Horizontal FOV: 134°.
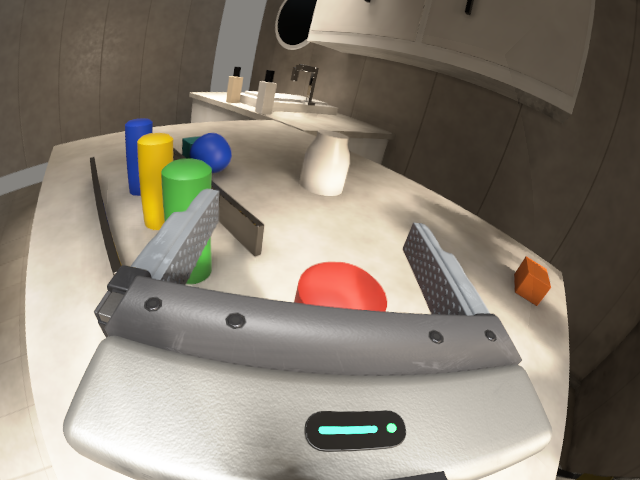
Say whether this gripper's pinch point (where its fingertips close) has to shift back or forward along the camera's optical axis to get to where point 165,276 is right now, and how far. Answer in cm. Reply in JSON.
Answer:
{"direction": "back", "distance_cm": 7.0}

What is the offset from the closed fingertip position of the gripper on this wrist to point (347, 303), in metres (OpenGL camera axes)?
(0.016, -0.043, 0.016)

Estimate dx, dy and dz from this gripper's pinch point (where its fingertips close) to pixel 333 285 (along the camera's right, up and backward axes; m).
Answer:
(0.009, -0.035, 0.007)

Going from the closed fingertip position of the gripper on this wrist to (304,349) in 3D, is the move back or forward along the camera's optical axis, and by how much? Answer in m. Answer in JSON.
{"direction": "back", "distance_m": 0.097}

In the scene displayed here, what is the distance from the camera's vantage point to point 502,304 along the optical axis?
15.14 inches

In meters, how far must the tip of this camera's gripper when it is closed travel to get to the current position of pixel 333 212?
0.369

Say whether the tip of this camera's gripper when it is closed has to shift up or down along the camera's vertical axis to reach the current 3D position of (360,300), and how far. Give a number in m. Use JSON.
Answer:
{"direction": "down", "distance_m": 0.042}

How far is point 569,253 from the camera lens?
1188 mm

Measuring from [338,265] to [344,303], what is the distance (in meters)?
0.030

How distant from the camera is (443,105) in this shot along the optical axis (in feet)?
5.004

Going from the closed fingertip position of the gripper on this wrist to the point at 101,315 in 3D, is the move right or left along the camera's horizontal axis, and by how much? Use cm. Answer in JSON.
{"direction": "left", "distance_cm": 6.0}

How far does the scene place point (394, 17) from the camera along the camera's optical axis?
1137mm

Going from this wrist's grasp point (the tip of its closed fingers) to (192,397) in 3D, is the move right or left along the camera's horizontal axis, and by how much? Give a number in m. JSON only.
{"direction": "left", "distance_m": 0.021}

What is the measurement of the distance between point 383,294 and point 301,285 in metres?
0.047

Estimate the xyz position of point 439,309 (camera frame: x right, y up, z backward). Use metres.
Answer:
(0.054, -0.031, -0.113)

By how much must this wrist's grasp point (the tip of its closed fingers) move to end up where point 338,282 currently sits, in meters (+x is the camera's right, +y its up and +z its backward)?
(0.012, -0.034, 0.004)

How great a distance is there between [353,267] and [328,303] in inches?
1.43

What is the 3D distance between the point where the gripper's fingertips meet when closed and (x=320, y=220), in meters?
0.330

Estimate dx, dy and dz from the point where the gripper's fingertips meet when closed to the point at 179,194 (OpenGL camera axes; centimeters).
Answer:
(-12.9, 3.2, -7.6)

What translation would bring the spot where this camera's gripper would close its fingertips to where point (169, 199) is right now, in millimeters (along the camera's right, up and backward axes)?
(-142, 28, -79)
